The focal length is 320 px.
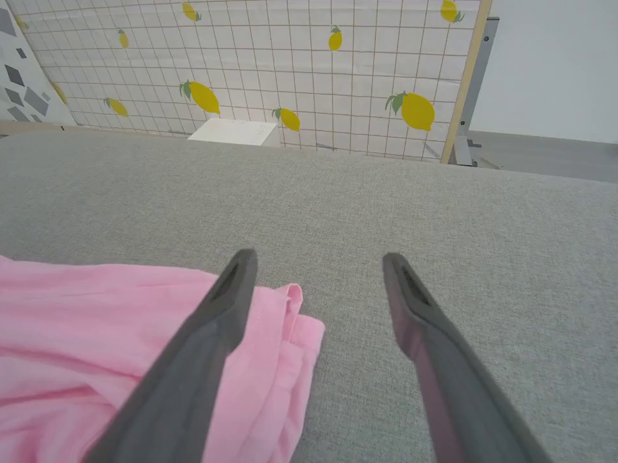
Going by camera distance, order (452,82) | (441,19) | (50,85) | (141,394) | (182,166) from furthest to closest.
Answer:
(50,85) → (452,82) → (441,19) → (182,166) → (141,394)

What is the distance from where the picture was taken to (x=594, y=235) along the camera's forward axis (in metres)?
0.25

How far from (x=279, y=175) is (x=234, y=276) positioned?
249 millimetres

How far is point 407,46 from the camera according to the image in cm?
67.3

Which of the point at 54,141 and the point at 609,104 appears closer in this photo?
the point at 54,141

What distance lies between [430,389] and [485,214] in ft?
0.79

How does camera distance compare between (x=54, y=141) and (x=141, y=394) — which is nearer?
(x=141, y=394)

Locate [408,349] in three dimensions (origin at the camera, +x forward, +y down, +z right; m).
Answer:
(0.084, 0.031, 0.026)

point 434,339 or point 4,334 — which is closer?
point 434,339

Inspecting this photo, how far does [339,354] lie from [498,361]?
89mm

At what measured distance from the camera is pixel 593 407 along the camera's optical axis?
15.9cm

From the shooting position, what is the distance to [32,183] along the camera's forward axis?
1.147 feet

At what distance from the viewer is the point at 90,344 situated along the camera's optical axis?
0.547 ft

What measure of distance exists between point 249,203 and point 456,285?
18.5 cm

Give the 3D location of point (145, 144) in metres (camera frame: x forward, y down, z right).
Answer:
(0.413, -0.113, -0.212)

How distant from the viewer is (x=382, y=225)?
266mm

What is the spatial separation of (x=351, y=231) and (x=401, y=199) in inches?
2.59

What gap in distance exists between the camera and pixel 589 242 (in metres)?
0.24

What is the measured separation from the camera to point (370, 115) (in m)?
0.80

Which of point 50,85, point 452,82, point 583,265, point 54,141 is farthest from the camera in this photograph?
point 50,85

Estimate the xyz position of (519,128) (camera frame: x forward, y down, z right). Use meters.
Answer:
(0.884, -0.287, 0.588)

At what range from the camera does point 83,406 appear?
0.15 meters

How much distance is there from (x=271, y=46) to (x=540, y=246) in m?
0.73
